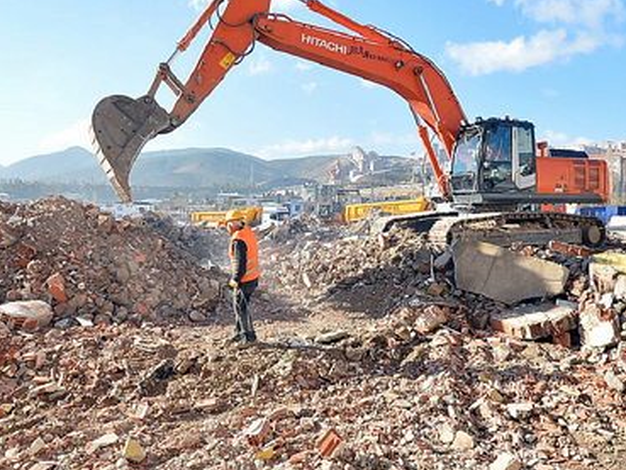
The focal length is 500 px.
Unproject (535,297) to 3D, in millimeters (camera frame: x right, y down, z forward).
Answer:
(2903, 821, 6378)

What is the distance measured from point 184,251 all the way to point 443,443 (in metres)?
7.99

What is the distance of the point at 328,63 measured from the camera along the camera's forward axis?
8.57 meters

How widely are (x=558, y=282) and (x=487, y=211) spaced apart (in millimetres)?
2712

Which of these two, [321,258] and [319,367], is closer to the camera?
[319,367]

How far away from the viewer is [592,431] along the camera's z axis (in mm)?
3763

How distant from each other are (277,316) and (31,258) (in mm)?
3707

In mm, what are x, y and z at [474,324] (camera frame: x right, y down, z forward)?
(2036, 1136, 6179)

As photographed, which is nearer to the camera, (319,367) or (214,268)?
(319,367)

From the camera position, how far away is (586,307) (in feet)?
18.0

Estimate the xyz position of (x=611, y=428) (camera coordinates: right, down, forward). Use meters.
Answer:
(2.35, 1.52, 3.79)

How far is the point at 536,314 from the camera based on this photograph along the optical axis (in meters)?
5.81

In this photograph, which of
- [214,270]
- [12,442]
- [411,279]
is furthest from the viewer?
[214,270]

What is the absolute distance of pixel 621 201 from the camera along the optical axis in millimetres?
52601

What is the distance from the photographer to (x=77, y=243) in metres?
8.03

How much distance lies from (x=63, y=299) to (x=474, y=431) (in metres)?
5.58

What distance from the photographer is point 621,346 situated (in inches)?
185

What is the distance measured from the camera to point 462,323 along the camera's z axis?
6066 millimetres

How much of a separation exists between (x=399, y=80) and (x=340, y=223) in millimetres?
16905

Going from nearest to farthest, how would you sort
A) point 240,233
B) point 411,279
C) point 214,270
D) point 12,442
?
point 12,442
point 240,233
point 411,279
point 214,270

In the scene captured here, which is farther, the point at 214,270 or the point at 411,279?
the point at 214,270

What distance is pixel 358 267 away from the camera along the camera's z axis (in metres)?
8.57

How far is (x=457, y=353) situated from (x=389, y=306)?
1.98 meters
